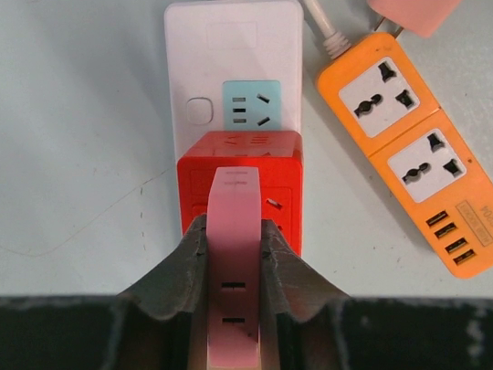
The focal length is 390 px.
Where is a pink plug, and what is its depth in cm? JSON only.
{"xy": [235, 259], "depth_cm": 11.7}
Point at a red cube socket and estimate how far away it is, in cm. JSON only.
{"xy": [282, 163], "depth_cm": 17.6}
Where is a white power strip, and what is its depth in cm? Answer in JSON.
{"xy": [232, 48], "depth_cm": 22.1}
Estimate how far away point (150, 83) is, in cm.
26.4
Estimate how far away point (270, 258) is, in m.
0.10
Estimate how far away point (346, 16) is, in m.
0.24
